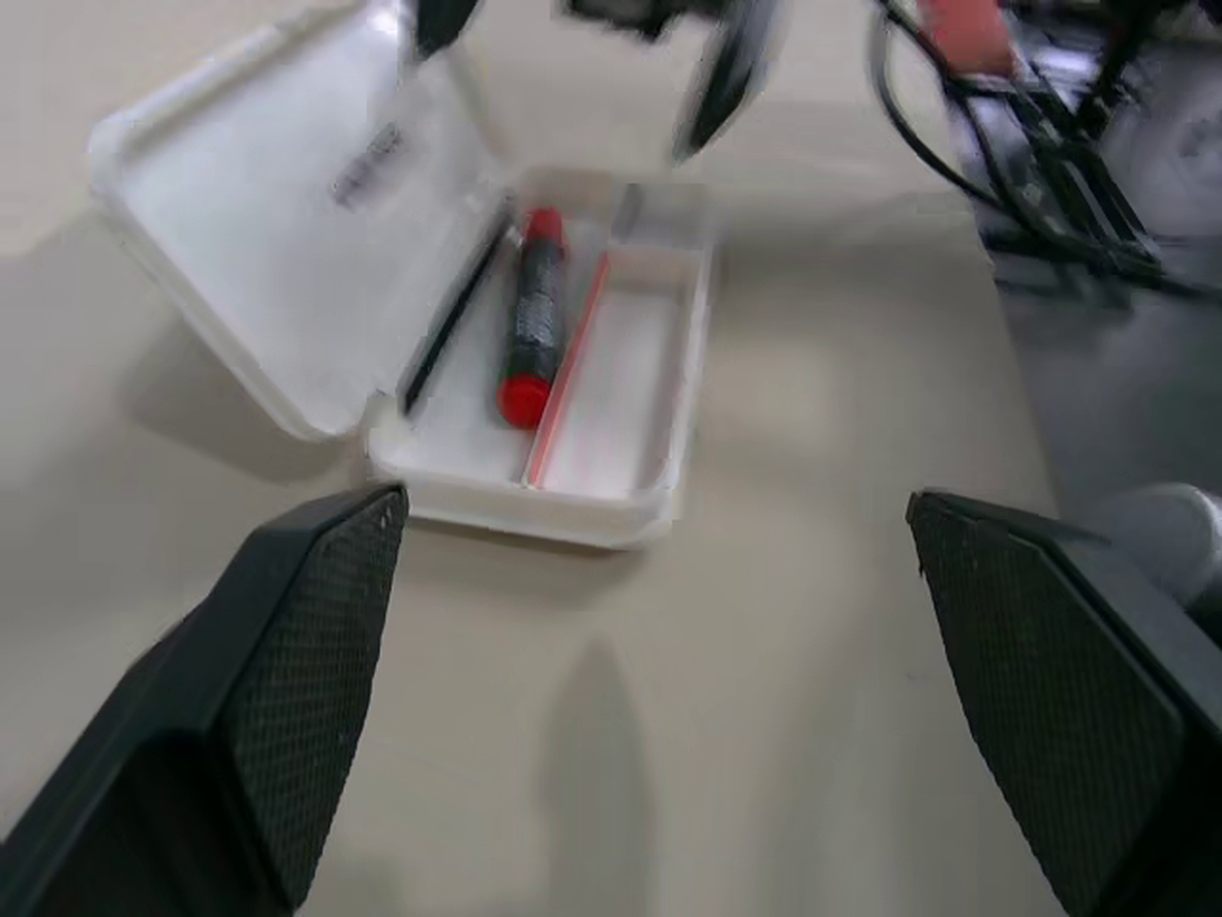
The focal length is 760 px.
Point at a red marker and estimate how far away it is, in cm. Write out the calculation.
Pixel: (531, 306)
Edges: (511, 315), (565, 323)
Apparent span = sqrt((565 - 511)**2 + (323 - 315)**2) = 55 px
Physical span ~ 1.9 cm
Depth = focal length * physical span / apparent span = 760 * 1.9 / 55 = 26.3 cm
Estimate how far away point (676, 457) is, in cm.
20.8
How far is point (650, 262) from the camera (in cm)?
28.3
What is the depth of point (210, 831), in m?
0.059
